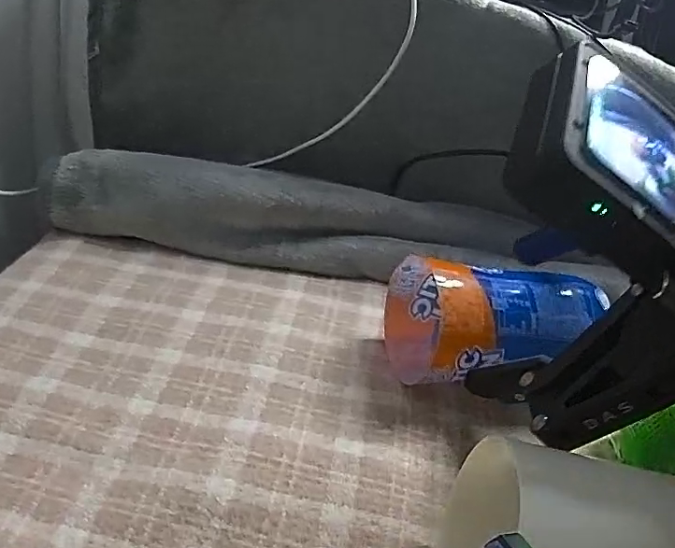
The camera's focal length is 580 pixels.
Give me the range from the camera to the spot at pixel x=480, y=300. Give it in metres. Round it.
0.27
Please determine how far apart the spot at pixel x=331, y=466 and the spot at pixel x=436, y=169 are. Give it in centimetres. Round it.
23
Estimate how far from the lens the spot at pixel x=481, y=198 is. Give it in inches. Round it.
16
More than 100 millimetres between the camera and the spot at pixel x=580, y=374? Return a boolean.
True
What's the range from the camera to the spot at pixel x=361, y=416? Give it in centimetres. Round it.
27
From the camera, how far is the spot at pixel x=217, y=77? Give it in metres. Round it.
0.37
